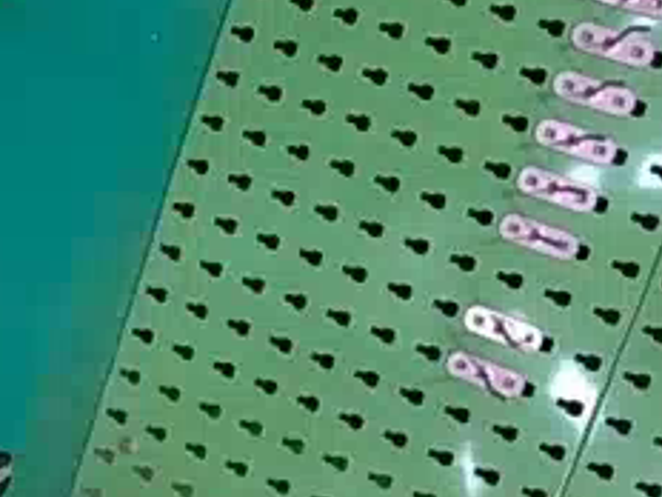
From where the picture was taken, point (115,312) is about 30 inches away.
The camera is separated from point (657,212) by 27 inches.
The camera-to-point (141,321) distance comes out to 31 inches.
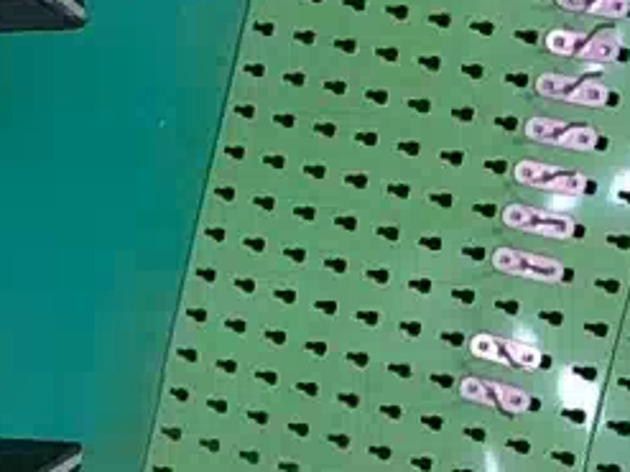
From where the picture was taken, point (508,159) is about 27 inches away.
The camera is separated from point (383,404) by 29 inches.
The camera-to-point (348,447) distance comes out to 29 inches.
